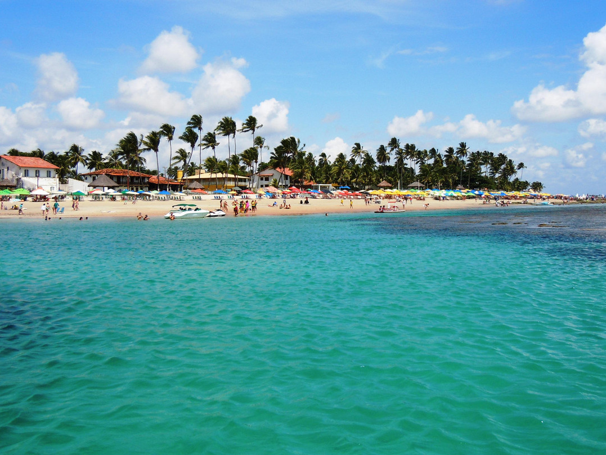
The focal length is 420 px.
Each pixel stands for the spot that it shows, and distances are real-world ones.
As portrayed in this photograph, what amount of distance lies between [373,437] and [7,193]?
6749 centimetres

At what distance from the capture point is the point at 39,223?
42363 mm

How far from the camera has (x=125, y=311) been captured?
38.4 feet

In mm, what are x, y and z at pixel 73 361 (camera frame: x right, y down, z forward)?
(-4501, 2622, 8268)

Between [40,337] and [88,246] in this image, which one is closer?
[40,337]

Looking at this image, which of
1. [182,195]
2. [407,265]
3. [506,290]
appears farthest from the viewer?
[182,195]

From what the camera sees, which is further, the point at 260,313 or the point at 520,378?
the point at 260,313

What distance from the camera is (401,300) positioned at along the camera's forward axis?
41.6ft

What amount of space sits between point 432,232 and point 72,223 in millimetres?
34463

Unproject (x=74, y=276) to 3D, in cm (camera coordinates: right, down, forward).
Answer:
(-902, 195, 1665)

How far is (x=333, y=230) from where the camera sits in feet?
123

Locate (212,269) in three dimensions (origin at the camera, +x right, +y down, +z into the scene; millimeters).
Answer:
(-3893, 1817, 18237)

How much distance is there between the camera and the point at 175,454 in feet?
17.7

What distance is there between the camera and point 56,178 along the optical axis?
235ft

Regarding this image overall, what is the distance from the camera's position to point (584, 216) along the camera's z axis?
58035 millimetres

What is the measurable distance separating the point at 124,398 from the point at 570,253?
23.8 m

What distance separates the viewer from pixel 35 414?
6338 millimetres

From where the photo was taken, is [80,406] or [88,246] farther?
[88,246]

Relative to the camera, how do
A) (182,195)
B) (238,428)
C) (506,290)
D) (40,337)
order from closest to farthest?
1. (238,428)
2. (40,337)
3. (506,290)
4. (182,195)

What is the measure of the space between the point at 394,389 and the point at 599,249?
23.7m

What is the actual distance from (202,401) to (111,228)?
3449 cm

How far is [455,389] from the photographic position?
22.9 ft

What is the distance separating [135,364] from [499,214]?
64.1m
